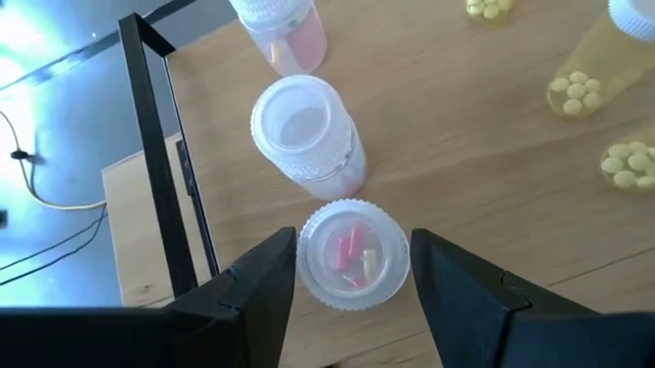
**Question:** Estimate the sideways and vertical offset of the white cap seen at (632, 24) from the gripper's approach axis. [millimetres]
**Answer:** right by 75 millimetres / up by 67 millimetres

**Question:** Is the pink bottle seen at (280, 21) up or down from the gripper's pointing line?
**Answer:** up

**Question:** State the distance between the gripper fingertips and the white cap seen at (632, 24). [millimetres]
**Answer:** 101 millimetres

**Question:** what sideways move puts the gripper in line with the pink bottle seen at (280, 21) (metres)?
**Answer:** left by 0.03 metres

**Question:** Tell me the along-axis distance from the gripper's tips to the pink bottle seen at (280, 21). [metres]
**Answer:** 0.06 metres

